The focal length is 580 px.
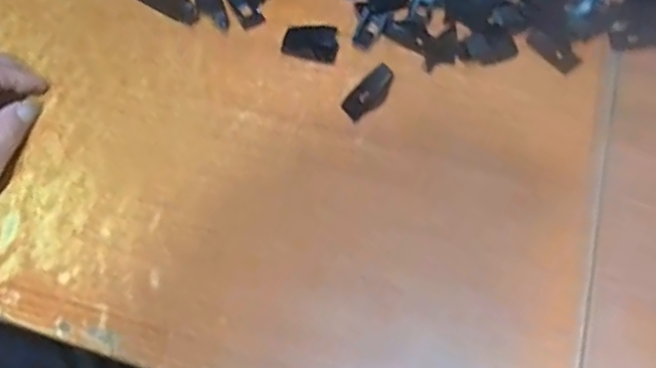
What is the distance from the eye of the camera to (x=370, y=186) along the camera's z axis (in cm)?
37.9

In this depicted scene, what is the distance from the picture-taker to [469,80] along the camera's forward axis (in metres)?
0.420

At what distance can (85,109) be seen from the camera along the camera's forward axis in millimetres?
421

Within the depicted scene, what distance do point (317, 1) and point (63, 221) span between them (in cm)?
25.0

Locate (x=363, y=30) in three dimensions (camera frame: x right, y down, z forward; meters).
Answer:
(0.027, -0.116, 0.441)

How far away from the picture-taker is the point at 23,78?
1.338 feet

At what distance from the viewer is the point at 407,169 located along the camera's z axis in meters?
0.384

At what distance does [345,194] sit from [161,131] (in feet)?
0.460

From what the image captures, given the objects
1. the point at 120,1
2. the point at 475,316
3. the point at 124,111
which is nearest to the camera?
the point at 475,316

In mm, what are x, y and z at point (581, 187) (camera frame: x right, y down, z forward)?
(162, 2, 373)

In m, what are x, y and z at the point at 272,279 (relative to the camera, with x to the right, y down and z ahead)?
(-0.034, 0.057, 0.352)

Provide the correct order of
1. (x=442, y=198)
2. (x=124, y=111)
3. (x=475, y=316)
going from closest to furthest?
(x=475, y=316), (x=442, y=198), (x=124, y=111)

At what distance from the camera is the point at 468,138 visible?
39.2 cm

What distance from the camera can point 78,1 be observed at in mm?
479

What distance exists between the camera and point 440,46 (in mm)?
432

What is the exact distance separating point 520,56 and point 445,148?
10.0cm

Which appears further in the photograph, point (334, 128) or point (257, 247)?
point (334, 128)

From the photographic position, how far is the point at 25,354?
46.1 centimetres

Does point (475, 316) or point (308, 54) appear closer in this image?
point (475, 316)

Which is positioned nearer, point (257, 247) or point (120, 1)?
point (257, 247)

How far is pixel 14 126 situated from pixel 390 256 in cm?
27.1

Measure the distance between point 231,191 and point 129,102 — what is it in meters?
0.112

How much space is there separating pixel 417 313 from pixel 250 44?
9.35 inches
